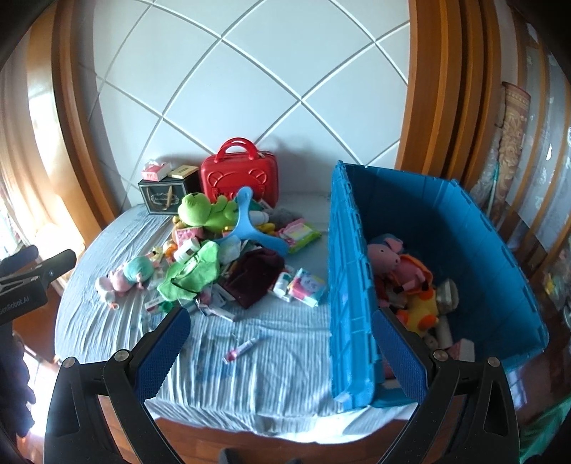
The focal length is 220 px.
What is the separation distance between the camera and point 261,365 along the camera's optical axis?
0.44m

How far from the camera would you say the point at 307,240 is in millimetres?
732

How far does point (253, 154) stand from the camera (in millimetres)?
764

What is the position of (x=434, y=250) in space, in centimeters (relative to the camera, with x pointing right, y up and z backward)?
(51.8, -3.9, -61.9)

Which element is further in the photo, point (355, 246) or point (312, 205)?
point (312, 205)

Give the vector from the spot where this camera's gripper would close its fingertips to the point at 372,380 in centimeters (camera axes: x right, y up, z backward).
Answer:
(8.9, -10.7, -4.5)

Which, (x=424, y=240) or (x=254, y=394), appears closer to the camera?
(x=254, y=394)

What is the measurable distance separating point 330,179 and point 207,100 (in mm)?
655

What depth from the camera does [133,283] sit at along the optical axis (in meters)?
0.56

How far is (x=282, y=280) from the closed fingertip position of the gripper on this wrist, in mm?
454

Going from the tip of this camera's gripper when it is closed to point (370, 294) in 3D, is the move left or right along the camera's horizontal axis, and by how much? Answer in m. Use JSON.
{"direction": "right", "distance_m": 0.106}

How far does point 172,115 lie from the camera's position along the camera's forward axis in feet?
2.39

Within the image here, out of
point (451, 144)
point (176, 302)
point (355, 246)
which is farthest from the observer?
point (451, 144)

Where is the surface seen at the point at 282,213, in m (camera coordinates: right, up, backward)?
(-0.005, 0.092, -0.802)

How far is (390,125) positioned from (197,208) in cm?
85.1

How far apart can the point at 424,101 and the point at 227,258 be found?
3.091 feet

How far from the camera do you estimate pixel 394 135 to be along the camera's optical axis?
32.05 inches

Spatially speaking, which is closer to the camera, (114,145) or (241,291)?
(241,291)

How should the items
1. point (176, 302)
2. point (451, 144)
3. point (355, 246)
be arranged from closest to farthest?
point (355, 246), point (176, 302), point (451, 144)

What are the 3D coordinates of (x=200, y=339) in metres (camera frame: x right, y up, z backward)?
(-0.208, -0.252, -0.481)

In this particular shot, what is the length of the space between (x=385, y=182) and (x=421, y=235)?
0.26 m

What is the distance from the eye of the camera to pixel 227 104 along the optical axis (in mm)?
731

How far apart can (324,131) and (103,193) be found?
108.0 centimetres

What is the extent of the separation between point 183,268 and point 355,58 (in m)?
0.97

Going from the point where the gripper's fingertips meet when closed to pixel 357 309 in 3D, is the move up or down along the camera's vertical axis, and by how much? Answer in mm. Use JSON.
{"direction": "down", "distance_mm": 50}

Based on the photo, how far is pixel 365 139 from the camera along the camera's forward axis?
844mm

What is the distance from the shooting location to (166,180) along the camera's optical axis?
0.78 m
